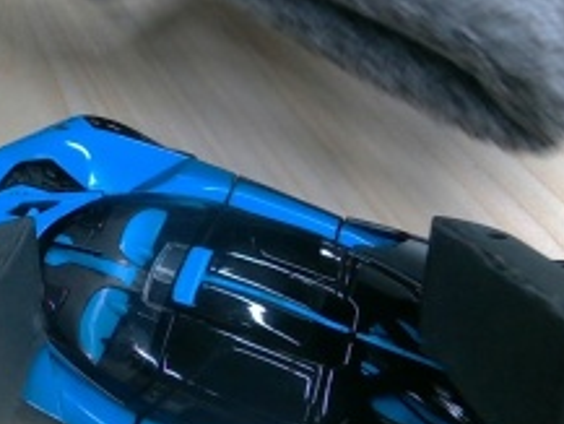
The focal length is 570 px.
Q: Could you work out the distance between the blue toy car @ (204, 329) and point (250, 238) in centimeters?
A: 2.1
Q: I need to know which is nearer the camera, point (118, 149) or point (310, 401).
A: point (310, 401)
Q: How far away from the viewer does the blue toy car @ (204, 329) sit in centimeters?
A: 10.2
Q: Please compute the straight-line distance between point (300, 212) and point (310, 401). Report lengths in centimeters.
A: 3.9
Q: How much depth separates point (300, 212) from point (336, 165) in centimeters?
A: 4.3
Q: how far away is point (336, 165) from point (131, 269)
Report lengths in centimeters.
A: 7.6
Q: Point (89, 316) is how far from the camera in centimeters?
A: 9.9
